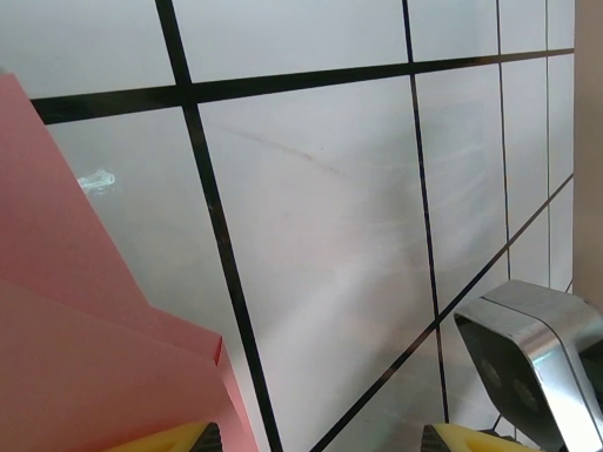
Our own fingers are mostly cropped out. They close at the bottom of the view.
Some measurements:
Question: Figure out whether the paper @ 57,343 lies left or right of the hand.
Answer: Left.

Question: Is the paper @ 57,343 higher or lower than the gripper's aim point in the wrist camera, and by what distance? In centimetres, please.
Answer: 2.9 cm up.

